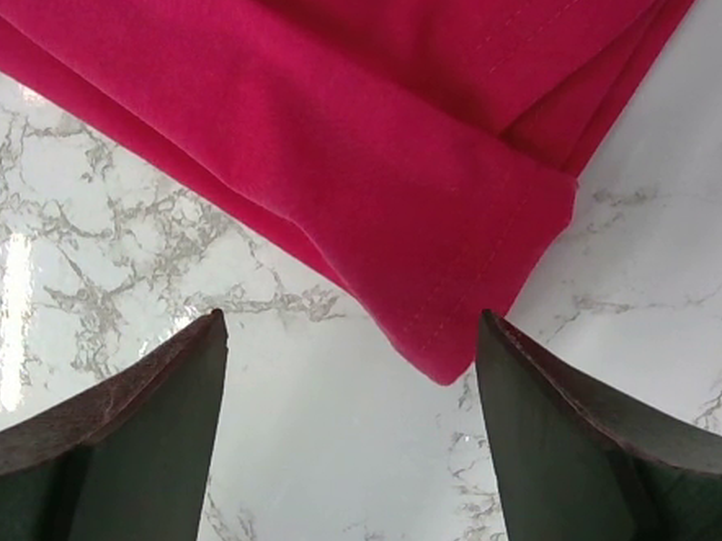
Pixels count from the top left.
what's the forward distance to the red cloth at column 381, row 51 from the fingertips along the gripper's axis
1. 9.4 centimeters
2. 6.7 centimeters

2. 6.7 centimeters

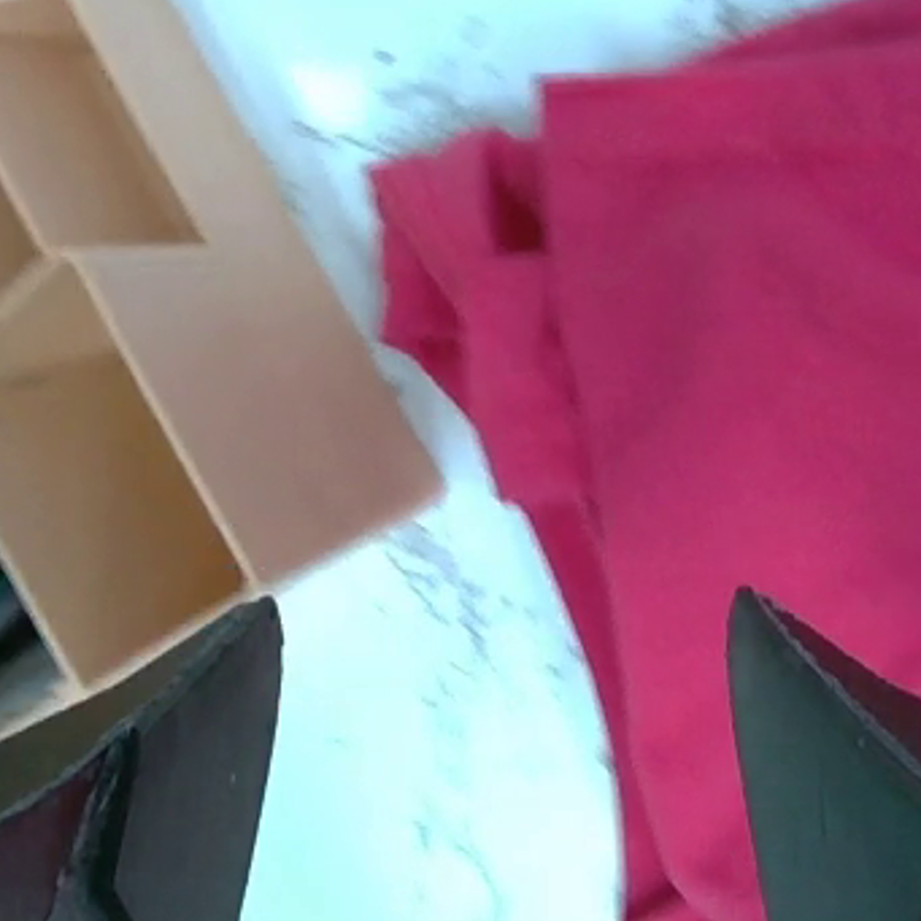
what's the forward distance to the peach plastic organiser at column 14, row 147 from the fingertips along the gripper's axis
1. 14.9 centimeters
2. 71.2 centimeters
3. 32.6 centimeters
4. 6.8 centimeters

1. 14.9 centimeters

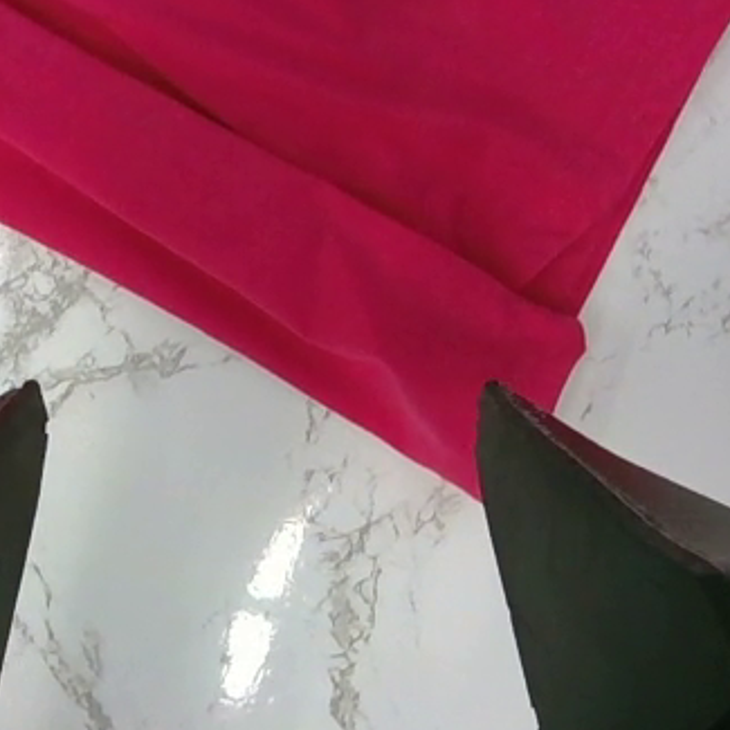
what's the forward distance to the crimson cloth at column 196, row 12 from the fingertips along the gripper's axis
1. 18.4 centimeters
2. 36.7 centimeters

1. 18.4 centimeters

